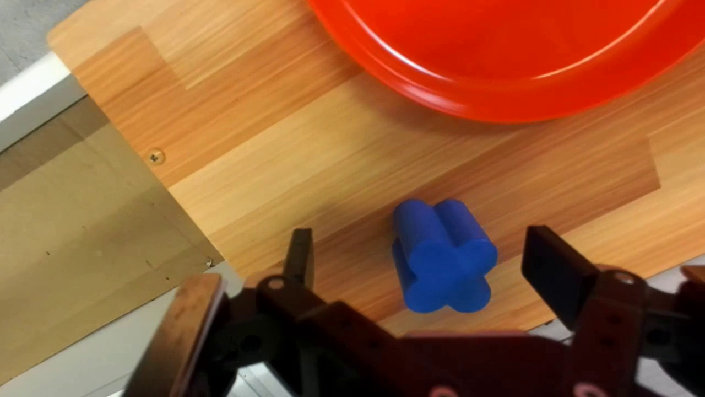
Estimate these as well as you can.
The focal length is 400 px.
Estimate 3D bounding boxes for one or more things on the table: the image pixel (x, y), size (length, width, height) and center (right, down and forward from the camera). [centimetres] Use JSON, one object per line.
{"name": "blue clover-shaped block", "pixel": [443, 256], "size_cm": [3.5, 3.2, 4.4], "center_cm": [3.6, 2.0, 17.0]}

